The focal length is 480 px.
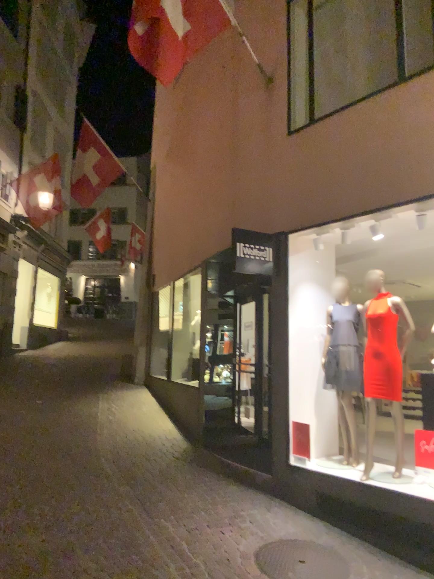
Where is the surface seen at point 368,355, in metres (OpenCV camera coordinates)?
(1.40, 0.66, 4.43)

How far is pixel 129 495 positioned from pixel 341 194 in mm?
3487

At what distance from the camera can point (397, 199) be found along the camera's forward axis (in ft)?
13.6

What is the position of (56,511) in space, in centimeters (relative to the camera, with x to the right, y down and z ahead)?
(-133, 189, 399)

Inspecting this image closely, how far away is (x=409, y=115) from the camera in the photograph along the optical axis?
411cm

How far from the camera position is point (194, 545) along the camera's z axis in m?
3.69

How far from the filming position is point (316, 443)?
16.1 feet

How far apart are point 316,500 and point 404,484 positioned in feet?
2.83

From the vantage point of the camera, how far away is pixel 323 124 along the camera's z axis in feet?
16.0

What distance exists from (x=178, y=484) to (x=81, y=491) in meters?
0.96

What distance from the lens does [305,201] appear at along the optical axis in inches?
196

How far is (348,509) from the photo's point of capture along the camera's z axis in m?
4.19

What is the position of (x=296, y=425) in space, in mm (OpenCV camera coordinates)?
(809, 1435, 4855)

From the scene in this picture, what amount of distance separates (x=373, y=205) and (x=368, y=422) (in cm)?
197

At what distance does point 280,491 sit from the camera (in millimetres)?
4805

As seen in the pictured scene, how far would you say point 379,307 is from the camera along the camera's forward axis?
4.47 m
